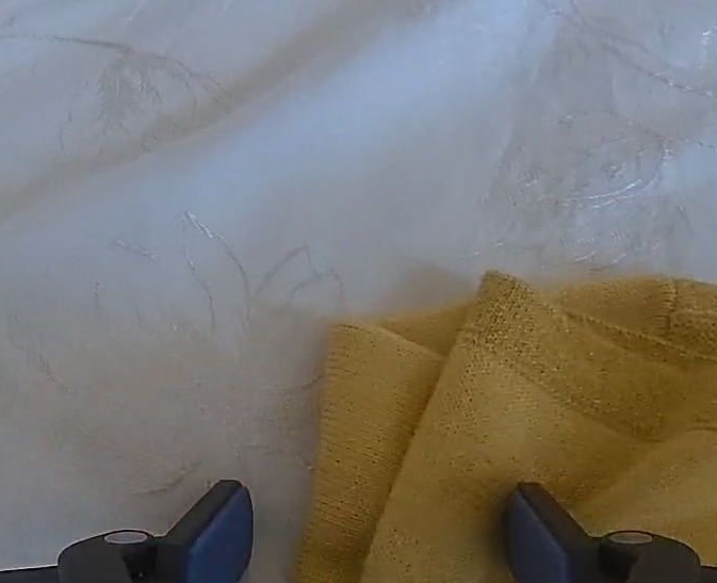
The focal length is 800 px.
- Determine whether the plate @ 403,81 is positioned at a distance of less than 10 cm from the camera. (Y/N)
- Plate not found.
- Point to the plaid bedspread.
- Not in frame.
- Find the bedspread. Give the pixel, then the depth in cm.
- 69,86, 20.5 cm
